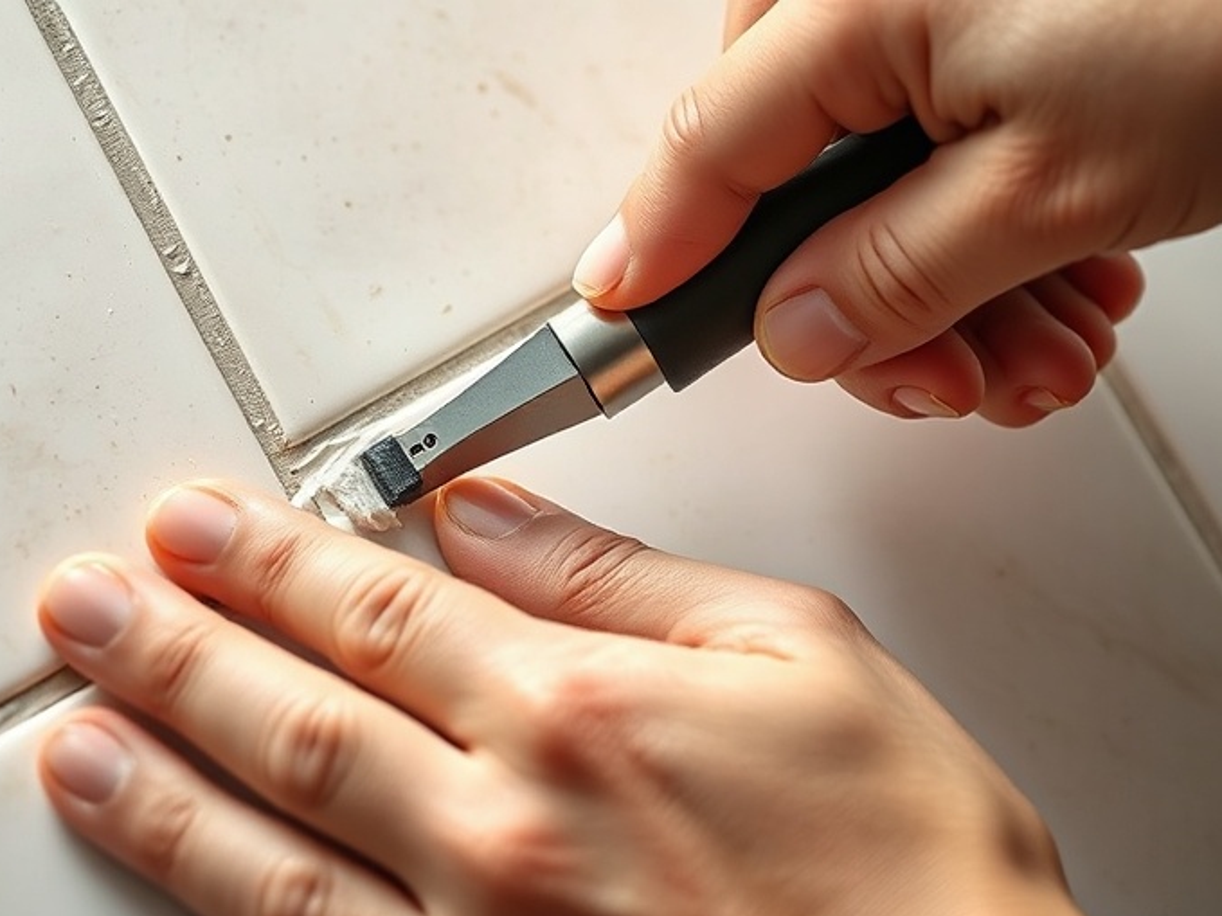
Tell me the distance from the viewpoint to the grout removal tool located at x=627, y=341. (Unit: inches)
Around 15.8 in.

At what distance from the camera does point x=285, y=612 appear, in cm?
Around 40.8 cm.

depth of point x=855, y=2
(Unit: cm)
Around 38.0 cm.

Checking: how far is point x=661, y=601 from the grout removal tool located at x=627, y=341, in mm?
Around 58 mm.

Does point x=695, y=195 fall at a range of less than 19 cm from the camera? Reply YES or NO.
NO.

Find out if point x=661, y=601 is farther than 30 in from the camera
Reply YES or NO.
NO.

